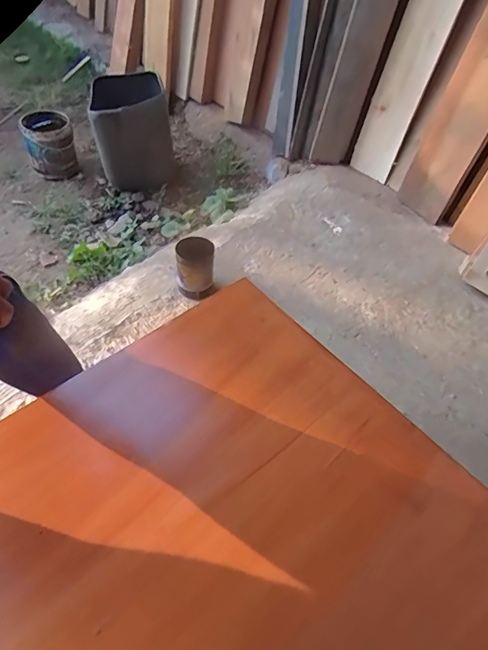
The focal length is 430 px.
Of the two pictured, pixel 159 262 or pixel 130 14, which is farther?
pixel 130 14

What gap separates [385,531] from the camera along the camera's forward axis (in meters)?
0.525

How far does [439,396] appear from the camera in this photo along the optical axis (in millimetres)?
1062

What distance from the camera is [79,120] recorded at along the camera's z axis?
1.990 meters

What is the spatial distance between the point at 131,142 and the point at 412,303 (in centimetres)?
110.3

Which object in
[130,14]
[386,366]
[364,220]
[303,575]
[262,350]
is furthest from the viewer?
[130,14]

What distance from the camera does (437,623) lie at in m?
0.457

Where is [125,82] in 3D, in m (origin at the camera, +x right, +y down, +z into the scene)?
(-0.408, -0.837, 1.474)

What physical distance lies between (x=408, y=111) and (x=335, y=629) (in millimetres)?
1505

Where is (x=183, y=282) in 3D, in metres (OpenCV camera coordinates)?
(-0.163, -0.113, 1.145)

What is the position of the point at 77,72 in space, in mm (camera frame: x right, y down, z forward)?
(-833, -1263, 2141)

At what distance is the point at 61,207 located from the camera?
61.84 inches

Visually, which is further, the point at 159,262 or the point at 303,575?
the point at 159,262

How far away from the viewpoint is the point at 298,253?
4.343 ft

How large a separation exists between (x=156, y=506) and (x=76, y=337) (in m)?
0.657

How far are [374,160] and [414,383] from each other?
92.2 centimetres

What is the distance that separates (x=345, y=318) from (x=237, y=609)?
2.785 feet

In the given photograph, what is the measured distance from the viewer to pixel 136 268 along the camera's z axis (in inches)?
51.66

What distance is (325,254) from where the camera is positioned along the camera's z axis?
1.333 m

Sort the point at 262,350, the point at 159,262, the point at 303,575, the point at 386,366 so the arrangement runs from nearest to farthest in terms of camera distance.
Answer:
the point at 303,575, the point at 262,350, the point at 386,366, the point at 159,262

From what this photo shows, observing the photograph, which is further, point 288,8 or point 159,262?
point 288,8

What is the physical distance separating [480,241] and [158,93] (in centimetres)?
123.0

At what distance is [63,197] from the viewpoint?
161.0 centimetres
